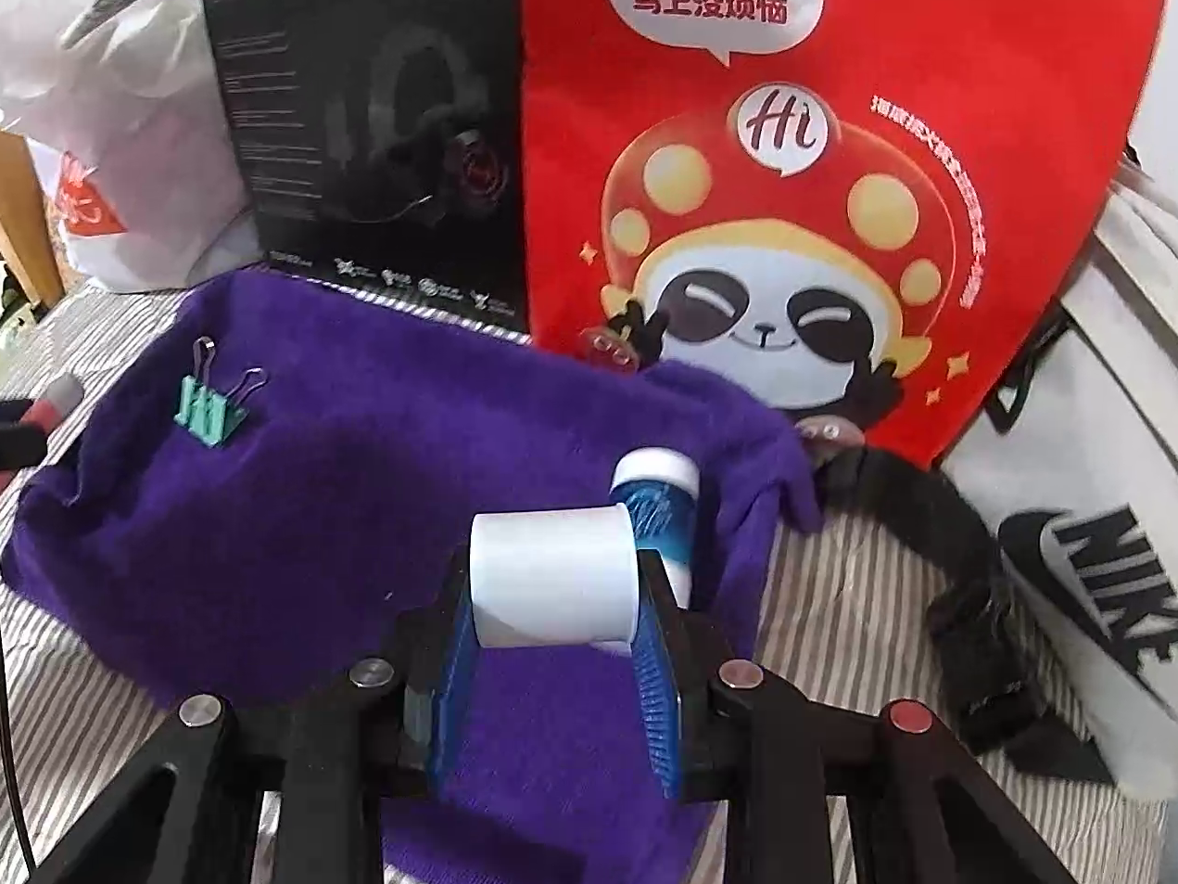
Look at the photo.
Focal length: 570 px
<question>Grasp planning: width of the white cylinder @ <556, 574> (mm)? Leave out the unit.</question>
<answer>30</answer>
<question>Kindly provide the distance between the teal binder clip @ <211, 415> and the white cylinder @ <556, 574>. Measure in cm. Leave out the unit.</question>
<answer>24.3</answer>
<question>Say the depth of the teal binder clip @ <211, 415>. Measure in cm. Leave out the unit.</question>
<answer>25.9</answer>
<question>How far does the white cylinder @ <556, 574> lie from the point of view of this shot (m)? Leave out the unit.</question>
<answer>0.100</answer>
